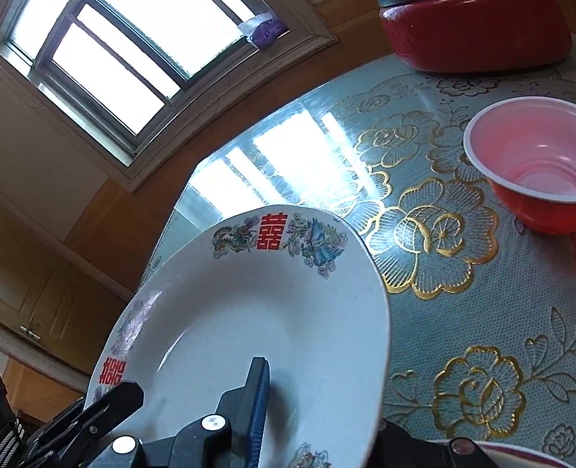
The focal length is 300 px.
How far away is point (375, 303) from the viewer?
8.6 centimetres

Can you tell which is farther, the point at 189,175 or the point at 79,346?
the point at 79,346

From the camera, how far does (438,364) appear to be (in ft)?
0.455

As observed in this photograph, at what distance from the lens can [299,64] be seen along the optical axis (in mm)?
1109

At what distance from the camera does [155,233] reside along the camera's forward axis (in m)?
1.861

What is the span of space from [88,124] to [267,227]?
181.2 centimetres

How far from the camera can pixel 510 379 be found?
10.7 centimetres

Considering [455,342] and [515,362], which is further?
[455,342]

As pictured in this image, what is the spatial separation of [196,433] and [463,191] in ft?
0.782

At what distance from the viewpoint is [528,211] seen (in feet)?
0.426

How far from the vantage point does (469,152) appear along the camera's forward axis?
0.152m

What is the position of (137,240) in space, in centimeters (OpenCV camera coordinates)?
(-107.3, 0.9, 191.9)

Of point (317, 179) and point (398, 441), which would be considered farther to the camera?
point (317, 179)

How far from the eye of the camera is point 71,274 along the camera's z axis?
6.674 feet

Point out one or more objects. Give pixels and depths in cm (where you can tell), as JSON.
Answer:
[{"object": "red bowl", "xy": [549, 165]}, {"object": "wooden door", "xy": [2, 265]}, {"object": "plate", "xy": [261, 328], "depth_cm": 14.2}]

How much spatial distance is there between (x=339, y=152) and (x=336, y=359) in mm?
312

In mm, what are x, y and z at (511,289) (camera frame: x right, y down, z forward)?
(134, 27, 137)

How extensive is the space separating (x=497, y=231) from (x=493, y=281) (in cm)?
4.0
